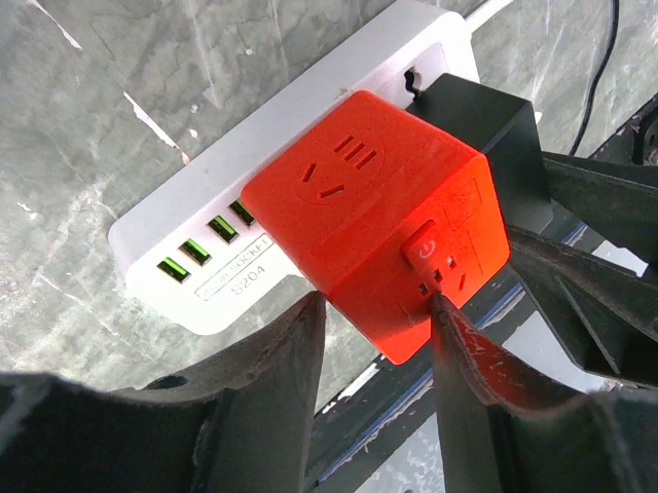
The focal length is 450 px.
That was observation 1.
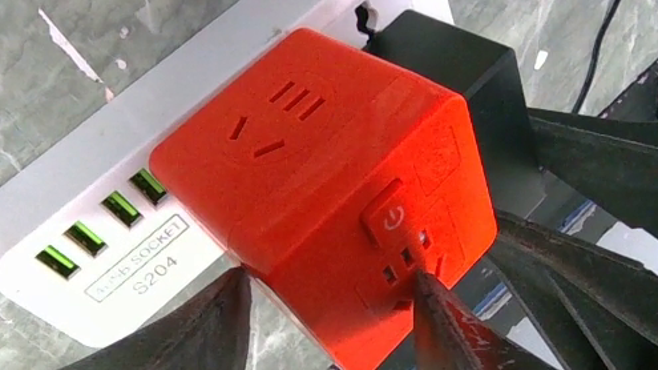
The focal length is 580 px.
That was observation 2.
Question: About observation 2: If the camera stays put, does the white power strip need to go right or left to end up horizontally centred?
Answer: right

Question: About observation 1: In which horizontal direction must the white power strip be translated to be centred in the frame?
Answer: right

